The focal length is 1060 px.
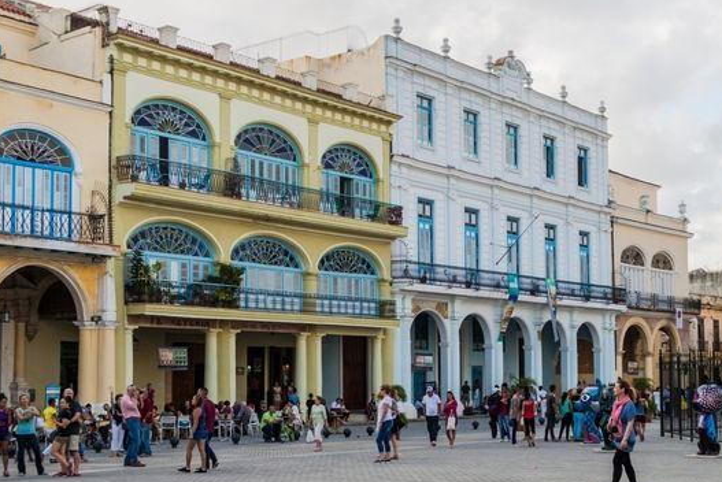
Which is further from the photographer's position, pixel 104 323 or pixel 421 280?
pixel 421 280

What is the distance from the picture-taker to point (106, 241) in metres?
29.4

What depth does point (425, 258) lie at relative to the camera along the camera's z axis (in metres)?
39.6

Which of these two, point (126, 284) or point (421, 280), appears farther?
point (421, 280)

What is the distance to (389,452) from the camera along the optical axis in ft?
72.3

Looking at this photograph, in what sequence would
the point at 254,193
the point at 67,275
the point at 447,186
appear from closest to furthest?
the point at 67,275, the point at 254,193, the point at 447,186

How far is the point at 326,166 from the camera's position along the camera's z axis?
36650 millimetres

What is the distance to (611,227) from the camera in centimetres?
4871

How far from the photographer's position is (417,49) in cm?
4014

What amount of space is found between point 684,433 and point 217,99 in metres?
17.1

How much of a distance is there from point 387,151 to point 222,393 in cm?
1153

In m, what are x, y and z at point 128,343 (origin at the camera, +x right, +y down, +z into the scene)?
(-6.52, 2.88, 29.91)

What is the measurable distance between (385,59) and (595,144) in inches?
565

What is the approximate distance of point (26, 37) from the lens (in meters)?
32.5

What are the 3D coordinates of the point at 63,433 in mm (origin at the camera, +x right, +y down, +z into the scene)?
(-5021, 3262, 17981)

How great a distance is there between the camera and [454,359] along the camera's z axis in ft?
130

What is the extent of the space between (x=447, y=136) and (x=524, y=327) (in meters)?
8.64

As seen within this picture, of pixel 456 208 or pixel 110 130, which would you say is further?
pixel 456 208

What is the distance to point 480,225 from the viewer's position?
138ft

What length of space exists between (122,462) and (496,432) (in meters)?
11.8

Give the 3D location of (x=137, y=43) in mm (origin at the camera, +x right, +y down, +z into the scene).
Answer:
(-6295, -5572, 30813)

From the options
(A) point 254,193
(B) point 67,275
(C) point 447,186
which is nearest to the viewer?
(B) point 67,275

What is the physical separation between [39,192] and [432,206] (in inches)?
640
